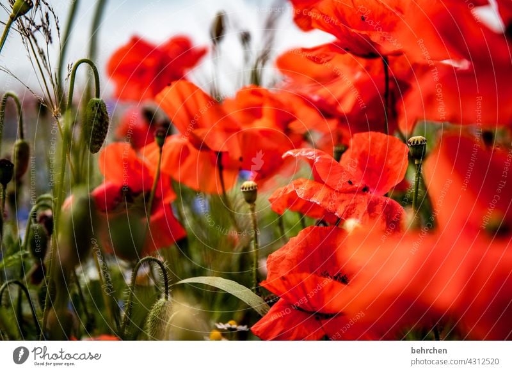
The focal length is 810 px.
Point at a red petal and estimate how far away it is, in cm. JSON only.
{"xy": [287, 324], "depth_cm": 43.6}
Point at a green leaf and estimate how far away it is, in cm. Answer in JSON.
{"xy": [232, 290], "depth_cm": 44.6}
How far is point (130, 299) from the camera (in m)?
0.466
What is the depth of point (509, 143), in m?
0.453
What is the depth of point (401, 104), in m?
0.452
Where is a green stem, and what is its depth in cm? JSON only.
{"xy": [255, 249], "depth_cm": 46.7}
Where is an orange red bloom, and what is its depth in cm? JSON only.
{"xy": [150, 66], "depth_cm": 48.2}
